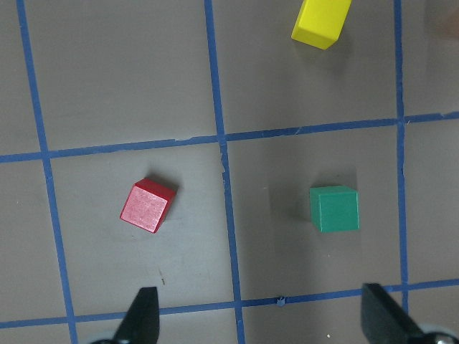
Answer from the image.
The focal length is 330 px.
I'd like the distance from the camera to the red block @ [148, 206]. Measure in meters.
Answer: Roughly 0.408 meters
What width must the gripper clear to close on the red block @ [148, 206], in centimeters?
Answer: Roughly 5.1 centimeters
